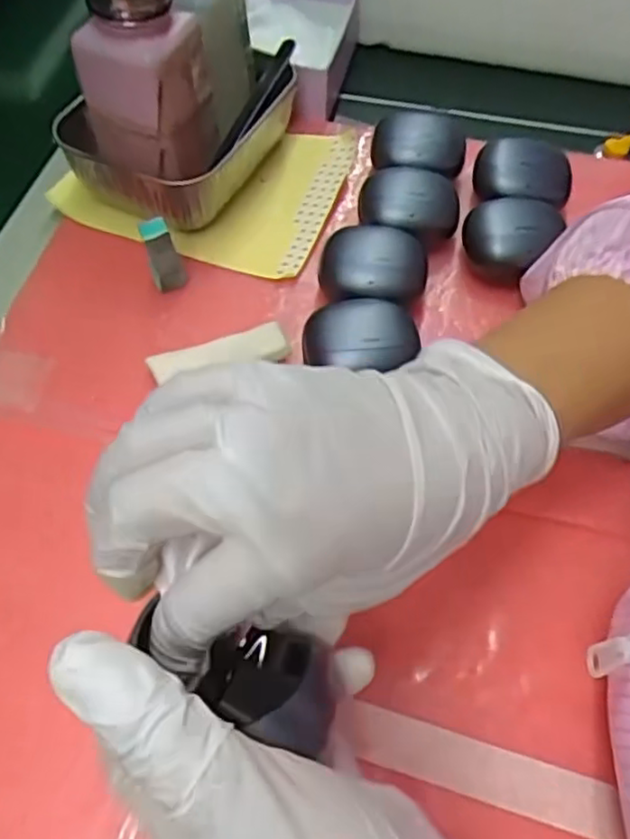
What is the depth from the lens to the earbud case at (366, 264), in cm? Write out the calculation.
Edges: (319, 266), (427, 266)
Physical span across the line of sight ≈ 5.8 cm
Apparent span = 427 - 319 = 108 px
Focal length ≈ 660 px
Distance from the camera = focal length * physical span / apparent span = 660 * 5.8 / 108 = 35.4 cm
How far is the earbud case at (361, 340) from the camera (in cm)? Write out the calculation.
Edges: (302, 331), (420, 340)
Physical span across the line of sight ≈ 5.9 cm
Apparent span = sqrt((420 - 302)^2 + (340 - 331)^2) = 118 px
Distance from the camera = focal length * physical span / apparent span = 660 * 5.9 / 118 = 33.0 cm
